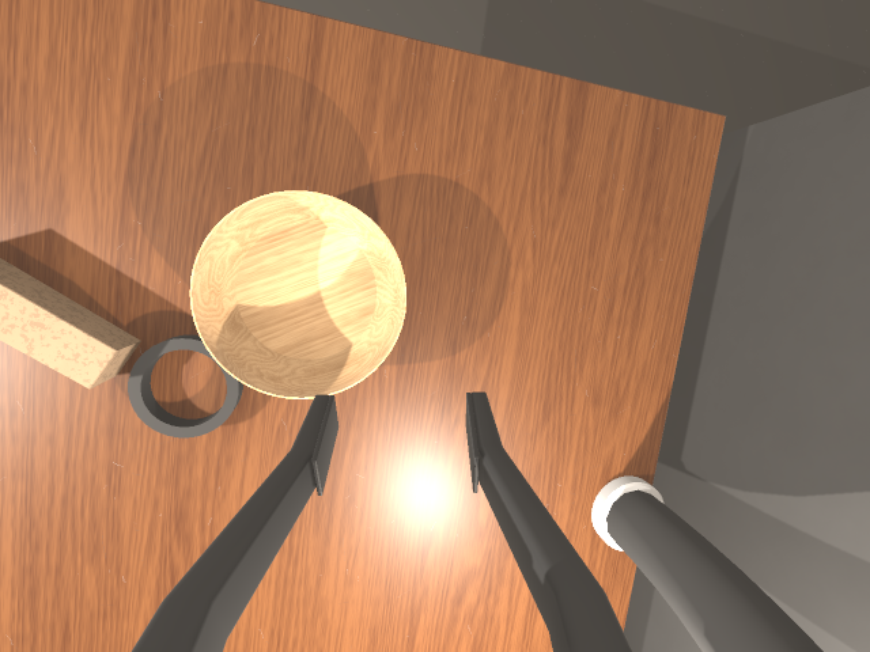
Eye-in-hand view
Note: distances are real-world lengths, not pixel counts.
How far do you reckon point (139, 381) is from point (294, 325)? approx. 14.8 cm
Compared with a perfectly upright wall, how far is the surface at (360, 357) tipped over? approx. 19 degrees
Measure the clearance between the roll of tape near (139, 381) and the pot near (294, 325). approx. 1.7 cm
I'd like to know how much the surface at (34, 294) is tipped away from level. approx. 89 degrees
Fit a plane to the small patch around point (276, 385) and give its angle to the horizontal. approx. 81 degrees
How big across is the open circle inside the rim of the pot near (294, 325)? approx. 17.8 cm
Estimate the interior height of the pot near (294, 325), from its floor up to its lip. approx. 7.2 cm
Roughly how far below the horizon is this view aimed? approx. 76 degrees
